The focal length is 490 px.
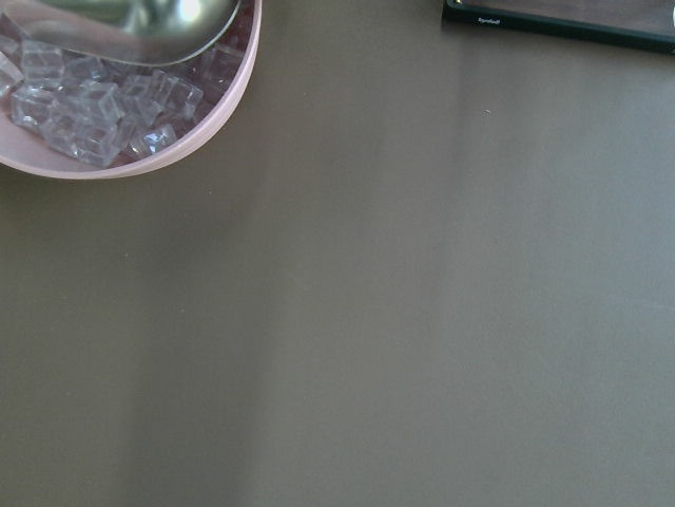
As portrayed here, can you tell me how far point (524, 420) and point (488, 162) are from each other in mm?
188

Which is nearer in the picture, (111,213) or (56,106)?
(56,106)

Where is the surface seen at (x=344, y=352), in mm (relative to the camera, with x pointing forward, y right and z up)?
(350, 4, -72)

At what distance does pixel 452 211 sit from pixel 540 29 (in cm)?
14.8

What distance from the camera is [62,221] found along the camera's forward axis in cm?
35.3

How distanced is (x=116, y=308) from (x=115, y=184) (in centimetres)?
9.0

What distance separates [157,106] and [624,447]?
393 millimetres

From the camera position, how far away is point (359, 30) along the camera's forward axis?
35.9cm

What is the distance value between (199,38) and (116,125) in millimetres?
77

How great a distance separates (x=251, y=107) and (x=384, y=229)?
0.13m

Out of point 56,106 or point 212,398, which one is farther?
point 212,398

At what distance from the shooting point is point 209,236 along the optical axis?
13.91 inches

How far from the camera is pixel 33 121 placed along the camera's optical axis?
0.29m

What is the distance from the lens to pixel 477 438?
34.8cm

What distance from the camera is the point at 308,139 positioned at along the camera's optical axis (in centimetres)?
35.6

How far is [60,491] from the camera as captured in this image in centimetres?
34.5

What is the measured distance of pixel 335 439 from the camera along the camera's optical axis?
1.141ft

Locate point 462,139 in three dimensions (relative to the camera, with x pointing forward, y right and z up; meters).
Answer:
(0.356, 0.090, 0.082)

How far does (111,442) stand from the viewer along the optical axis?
0.35 meters

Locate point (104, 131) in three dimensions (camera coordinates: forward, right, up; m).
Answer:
(0.298, -0.143, 0.073)

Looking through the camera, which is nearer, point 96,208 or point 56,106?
point 56,106
